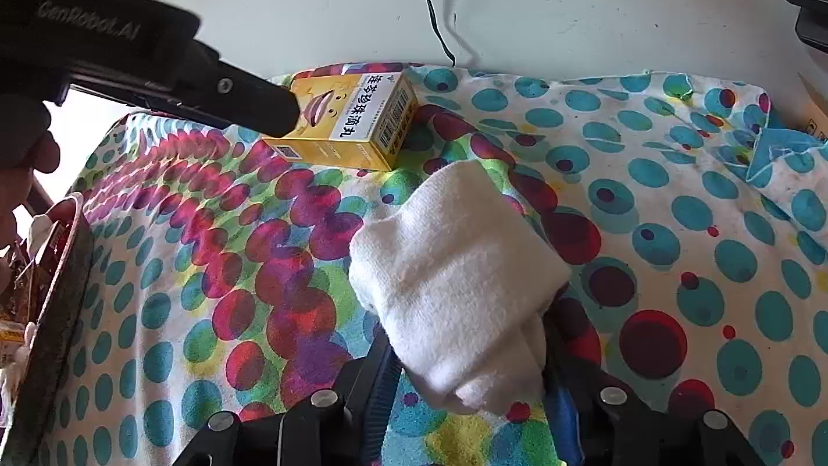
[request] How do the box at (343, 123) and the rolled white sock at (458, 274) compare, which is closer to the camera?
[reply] rolled white sock
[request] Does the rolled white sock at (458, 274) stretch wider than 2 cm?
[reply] yes
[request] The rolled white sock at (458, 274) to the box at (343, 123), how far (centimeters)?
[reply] 12.9
